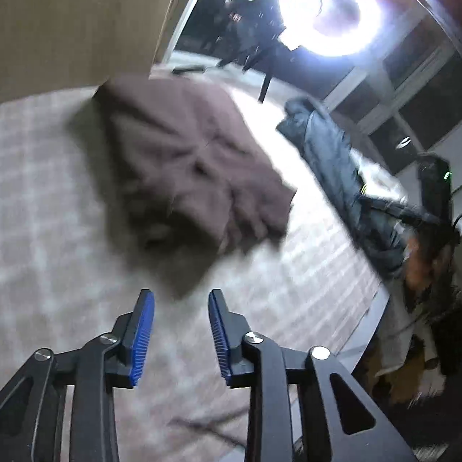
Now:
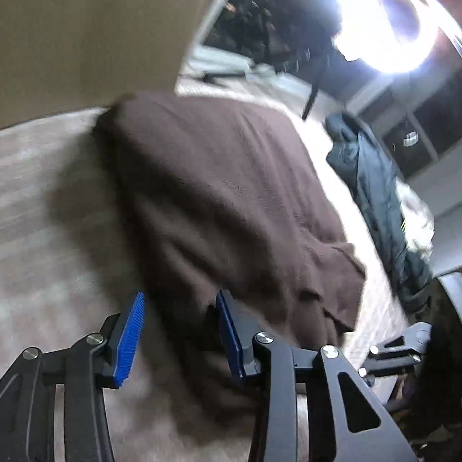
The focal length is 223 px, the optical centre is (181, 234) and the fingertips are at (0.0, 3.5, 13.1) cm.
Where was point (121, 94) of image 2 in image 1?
[109, 77]
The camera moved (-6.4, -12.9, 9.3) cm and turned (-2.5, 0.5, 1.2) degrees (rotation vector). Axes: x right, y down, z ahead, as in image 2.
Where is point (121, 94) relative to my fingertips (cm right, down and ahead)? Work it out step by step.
Match in image 1: (109, 77)
Lens distortion: too large to triangulate
Estimated depth ≈ 20.1 cm
Right of the camera ≈ -6.5 cm
Down from the camera ≈ -15.1 cm
Offset = (right, down, depth) - fingertips = (-6.5, -15.1, 20.1) - (0.0, 3.5, 13.1) = (-6.5, -18.6, 7.0) cm
Between the fingers? no
